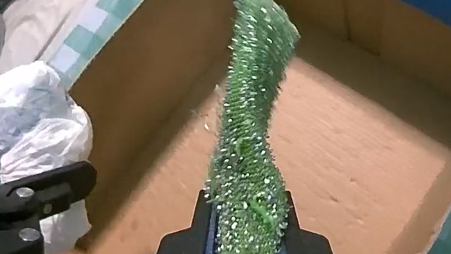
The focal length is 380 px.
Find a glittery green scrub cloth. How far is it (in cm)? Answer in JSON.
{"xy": [245, 184], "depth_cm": 10.8}
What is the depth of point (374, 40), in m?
0.282
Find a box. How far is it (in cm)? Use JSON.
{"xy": [397, 80], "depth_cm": 28.5}
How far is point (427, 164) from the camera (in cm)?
25.3
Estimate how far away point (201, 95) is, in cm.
33.3
